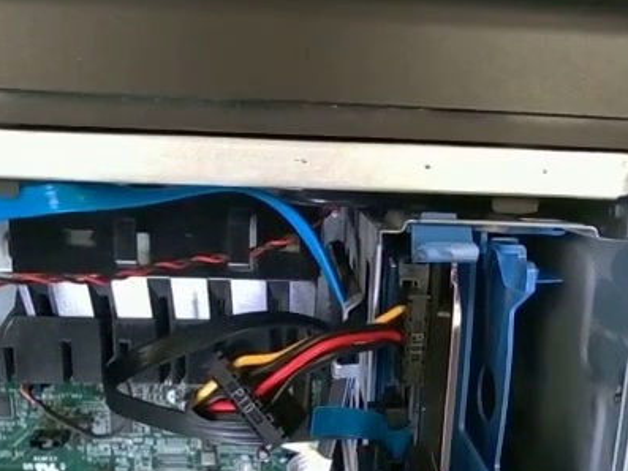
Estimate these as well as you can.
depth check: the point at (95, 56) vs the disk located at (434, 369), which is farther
The disk located at (434, 369)
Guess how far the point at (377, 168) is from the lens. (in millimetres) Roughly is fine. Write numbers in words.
One hundred forty-five millimetres
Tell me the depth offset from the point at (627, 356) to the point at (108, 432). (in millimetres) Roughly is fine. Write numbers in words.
One hundred forty-five millimetres
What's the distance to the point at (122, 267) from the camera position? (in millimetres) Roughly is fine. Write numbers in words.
Two hundred seven millimetres
